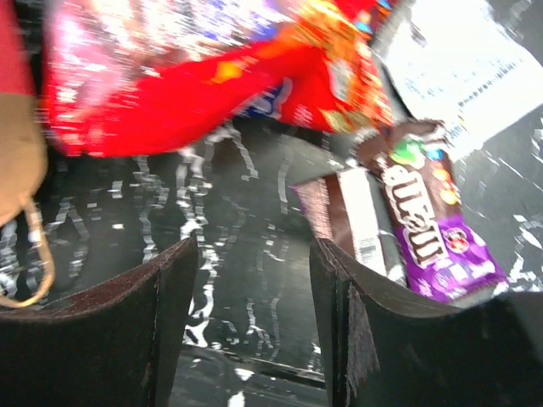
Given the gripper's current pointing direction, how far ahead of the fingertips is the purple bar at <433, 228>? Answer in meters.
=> 0.045 m.
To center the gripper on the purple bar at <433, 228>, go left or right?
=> Right.
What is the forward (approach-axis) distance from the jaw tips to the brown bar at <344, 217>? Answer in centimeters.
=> 6.0 cm.
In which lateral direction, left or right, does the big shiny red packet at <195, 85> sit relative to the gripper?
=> Left.
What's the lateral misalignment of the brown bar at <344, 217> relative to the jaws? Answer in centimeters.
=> 6.0 cm right.
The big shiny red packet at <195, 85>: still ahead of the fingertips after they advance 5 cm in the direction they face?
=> Yes.
